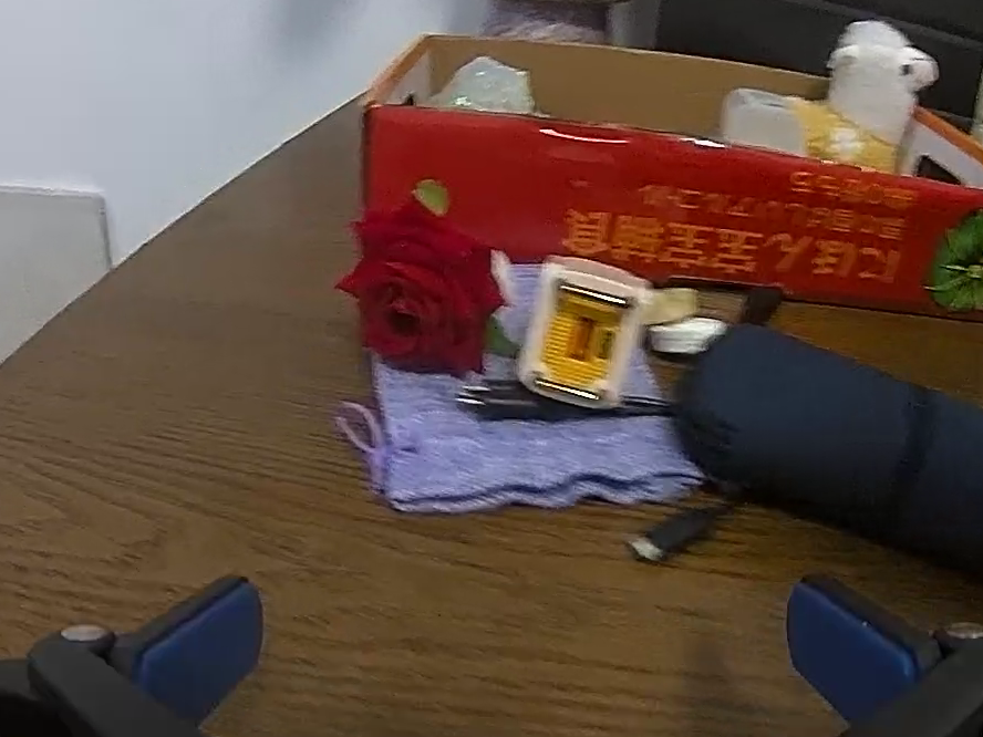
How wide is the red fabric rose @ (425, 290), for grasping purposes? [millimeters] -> 49 millimeters
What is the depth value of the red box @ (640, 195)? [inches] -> 12.9 inches
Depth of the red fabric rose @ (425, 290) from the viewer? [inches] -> 9.9 inches
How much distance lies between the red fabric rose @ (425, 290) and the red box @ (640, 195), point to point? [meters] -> 0.118 meters
